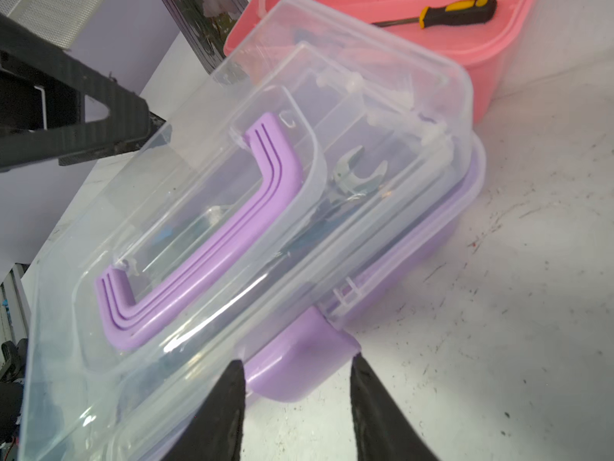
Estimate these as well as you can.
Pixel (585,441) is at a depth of 13.8 cm.
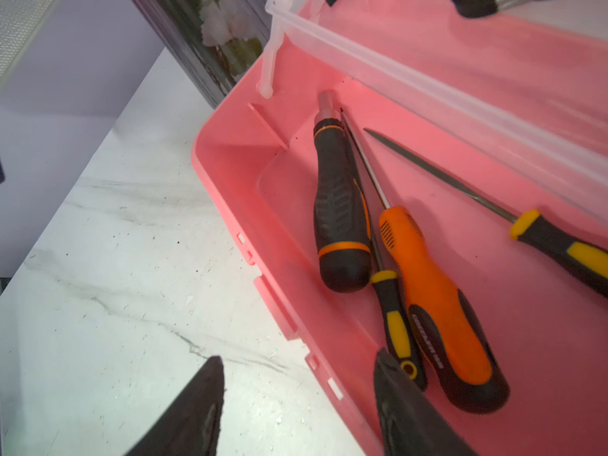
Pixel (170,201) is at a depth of 28.8 cm.
